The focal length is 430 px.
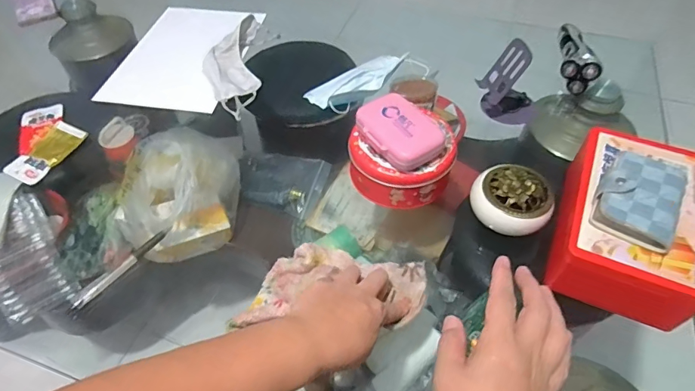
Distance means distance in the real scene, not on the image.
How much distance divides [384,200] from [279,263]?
6.16 inches

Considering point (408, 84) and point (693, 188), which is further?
point (408, 84)

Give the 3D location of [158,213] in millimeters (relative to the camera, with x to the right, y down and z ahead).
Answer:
(-311, 30, 702)

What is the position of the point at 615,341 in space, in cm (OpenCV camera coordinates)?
(60.6, 33.1, 99.3)

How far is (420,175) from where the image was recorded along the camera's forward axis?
511 millimetres

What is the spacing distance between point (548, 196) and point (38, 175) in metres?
0.67

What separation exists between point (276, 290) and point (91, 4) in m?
0.81

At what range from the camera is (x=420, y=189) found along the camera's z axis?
531 millimetres

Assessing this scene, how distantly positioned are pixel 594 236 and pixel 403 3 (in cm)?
156.9

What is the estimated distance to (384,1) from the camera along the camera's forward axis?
1.76 metres

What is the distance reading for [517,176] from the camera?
1.662 ft

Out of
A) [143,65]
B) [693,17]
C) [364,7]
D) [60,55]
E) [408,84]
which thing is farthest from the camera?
[693,17]

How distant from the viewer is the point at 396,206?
55.0 cm

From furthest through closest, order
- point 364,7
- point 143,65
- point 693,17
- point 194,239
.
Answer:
point 693,17
point 364,7
point 143,65
point 194,239

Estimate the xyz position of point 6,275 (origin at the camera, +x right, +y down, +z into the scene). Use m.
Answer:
(-0.505, 0.119, 0.628)

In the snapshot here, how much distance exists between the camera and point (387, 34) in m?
1.70

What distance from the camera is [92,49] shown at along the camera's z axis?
0.92 metres

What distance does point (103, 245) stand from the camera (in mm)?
688

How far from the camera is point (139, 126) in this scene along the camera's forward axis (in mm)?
815

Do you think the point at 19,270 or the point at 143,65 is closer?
the point at 19,270

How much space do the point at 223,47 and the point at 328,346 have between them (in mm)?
587

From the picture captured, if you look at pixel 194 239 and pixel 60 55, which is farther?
pixel 60 55

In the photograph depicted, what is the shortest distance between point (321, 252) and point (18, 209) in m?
0.49
